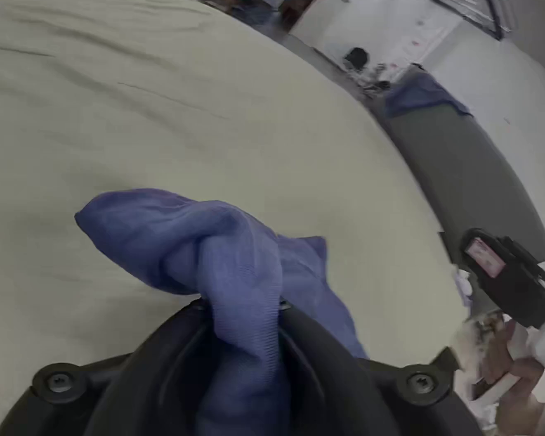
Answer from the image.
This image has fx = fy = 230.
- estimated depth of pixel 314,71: 113.5 cm
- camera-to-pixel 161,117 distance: 27.0 cm
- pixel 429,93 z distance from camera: 110.7 cm
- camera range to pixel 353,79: 599.7 cm
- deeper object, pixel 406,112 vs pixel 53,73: Pixel 406,112
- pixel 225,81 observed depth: 43.4 cm
